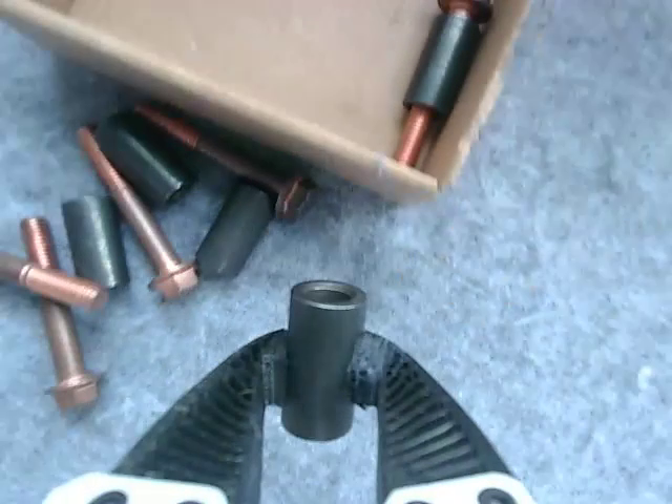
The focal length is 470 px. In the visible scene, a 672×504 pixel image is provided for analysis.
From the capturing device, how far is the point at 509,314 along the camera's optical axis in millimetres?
193

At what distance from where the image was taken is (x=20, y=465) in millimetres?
190

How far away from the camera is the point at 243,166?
180 mm

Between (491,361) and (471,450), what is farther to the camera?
(491,361)

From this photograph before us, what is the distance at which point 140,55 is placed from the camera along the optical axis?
13.5 cm

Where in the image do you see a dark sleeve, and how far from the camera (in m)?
(327, 311), 0.099 m

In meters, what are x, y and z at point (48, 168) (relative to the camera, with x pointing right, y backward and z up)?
(-0.118, -0.188, 0.033)

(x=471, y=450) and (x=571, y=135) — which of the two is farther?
(x=571, y=135)

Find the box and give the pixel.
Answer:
[263, 95]

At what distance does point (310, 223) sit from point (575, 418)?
135mm

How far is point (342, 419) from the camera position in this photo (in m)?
0.109

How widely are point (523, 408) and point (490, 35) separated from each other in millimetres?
144

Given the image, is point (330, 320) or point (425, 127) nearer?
point (330, 320)

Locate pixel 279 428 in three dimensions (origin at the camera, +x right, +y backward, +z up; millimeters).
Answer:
(-28, -191, -71)

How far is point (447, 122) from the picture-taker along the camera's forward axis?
6.94 inches

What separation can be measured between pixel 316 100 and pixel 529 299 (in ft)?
0.386

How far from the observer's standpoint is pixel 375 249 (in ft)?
0.628

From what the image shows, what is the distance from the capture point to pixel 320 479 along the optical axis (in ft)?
0.630

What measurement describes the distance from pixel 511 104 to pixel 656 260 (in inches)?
3.43
